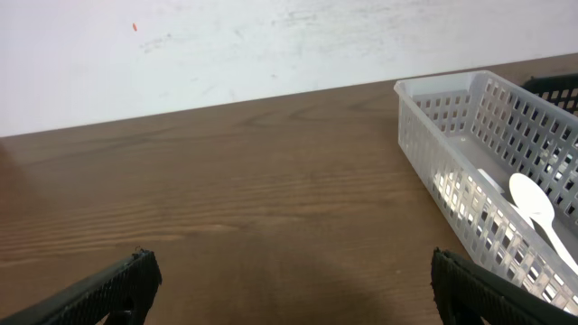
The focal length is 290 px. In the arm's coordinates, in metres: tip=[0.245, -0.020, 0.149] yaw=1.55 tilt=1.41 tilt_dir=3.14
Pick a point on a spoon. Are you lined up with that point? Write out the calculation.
Spoon: at (530, 199)
Spot straight below the gripper: below the image
Gap right in the image ≈ 0.229 m
Gap up in the image ≈ 0.161 m
Image right, in the arm's axes = (cos(yaw), sin(yaw)) = (cos(1.55), sin(1.55)) = (0.021, 1.000)
Image up, in the arm's axes = (-sin(yaw), cos(yaw)) = (-1.000, 0.021)
Move = gap right × image right + gap up × image up = 0.229 × (0.021, 1.000) + 0.161 × (-1.000, 0.021) = (-0.156, 0.232) m
Target = tip + move = (0.245, -0.020) + (-0.156, 0.232) = (0.089, 0.212) m
Length of the move = √((-0.156)² + 0.232²) = 0.280 m
Lined up (within 0.02 m)? 0.280 ≥ 0.02, so no
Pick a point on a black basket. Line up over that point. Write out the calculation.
Black basket: at (554, 88)
Spot straight below the gripper: below the image
Gap right in the image ≈ 0.313 m
Gap up in the image ≈ 0.284 m
Image right, in the arm's axes = (cos(yaw), sin(yaw)) = (cos(1.55), sin(1.55)) = (0.021, 1.000)
Image up, in the arm's axes = (-sin(yaw), cos(yaw)) = (-1.000, 0.021)
Move = gap right × image right + gap up × image up = 0.313 × (0.021, 1.000) + 0.284 × (-1.000, 0.021) = (-0.277, 0.319) m
Target = tip + move = (0.245, -0.020) + (-0.277, 0.319) = (-0.032, 0.299) m
Length of the move = √((-0.277)² + 0.319²) = 0.422 m
Already lined up (within 0.02 m)? 0.422 ≥ 0.02, so no
